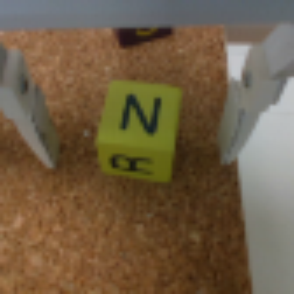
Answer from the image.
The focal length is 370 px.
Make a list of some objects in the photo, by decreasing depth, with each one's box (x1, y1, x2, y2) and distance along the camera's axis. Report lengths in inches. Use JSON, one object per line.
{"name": "dark maroon block", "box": [116, 28, 172, 46], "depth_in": 8.8}
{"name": "yellow letter cube", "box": [94, 80, 182, 182], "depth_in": 6.3}

